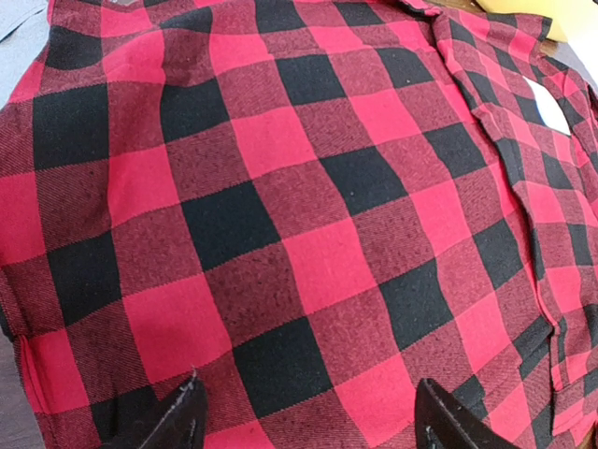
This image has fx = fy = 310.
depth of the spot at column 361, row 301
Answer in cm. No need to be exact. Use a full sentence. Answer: From the viewpoint of this photo, the spot at column 361, row 301 is 16 centimetres away.
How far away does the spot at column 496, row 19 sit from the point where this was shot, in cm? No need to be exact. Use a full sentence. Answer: Relative to the camera, the spot at column 496, row 19 sits at a depth of 26 centimetres.
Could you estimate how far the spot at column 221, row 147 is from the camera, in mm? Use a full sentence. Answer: The camera is separated from the spot at column 221, row 147 by 165 millimetres.
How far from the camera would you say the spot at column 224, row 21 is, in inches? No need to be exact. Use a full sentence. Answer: Looking through the camera, the spot at column 224, row 21 is about 7 inches away.
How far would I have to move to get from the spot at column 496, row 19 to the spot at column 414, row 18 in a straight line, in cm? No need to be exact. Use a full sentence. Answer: The distance of the spot at column 496, row 19 from the spot at column 414, row 18 is about 12 centimetres.
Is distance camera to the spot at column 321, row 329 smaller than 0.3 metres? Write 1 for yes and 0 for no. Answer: 1
